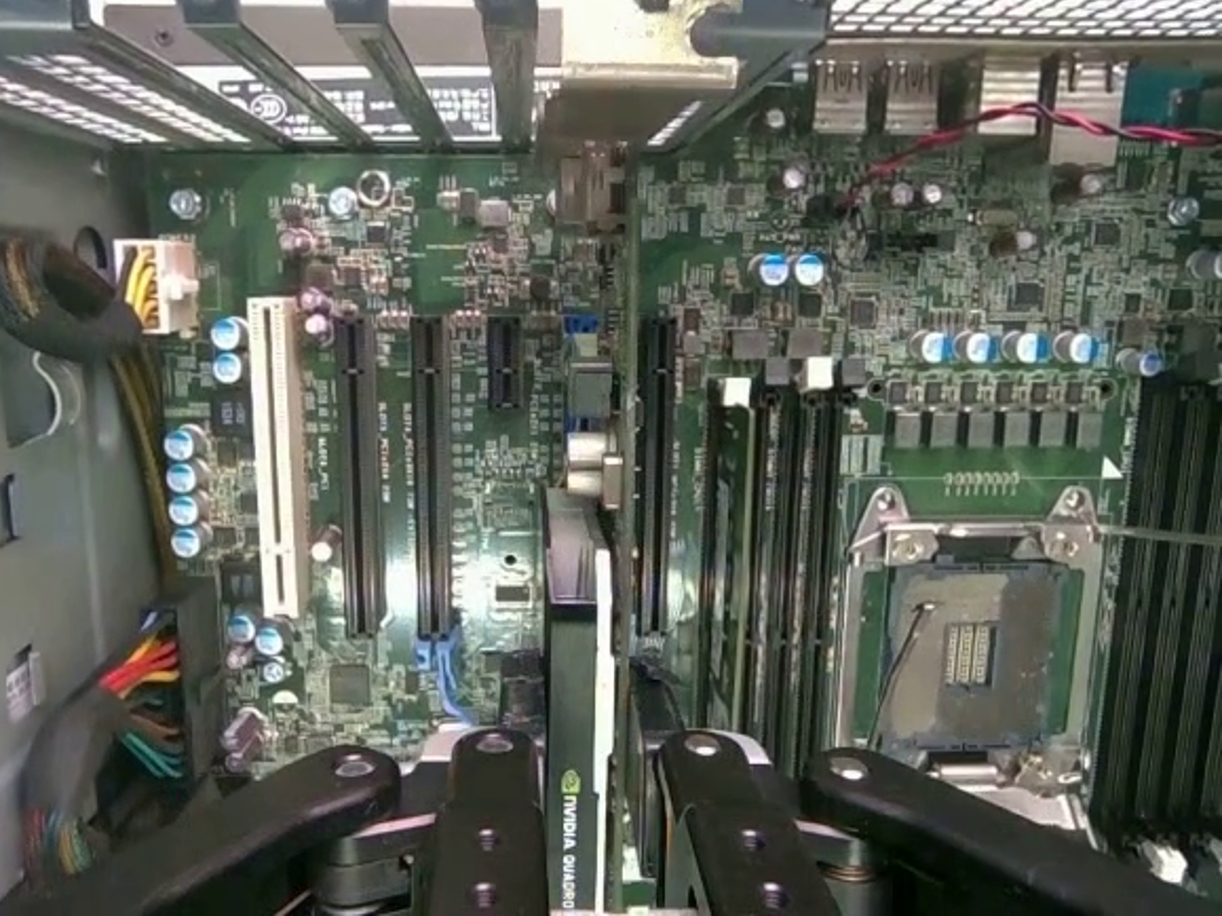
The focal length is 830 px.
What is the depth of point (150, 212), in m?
0.220
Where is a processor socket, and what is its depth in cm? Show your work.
Pixel: (969, 640)
Endpoints: (838, 607), (1094, 629)
Apparent size = sqrt((1094 - 838)**2 + (629 - 607)**2) = 257 px
True size ~ 7.8 cm
Depth = focal length * true size / apparent size = 830 * 7.8 / 257 = 25.2 cm
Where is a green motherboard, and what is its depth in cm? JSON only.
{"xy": [440, 239], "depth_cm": 22.4}
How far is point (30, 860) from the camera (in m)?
0.175
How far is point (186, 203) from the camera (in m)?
0.220
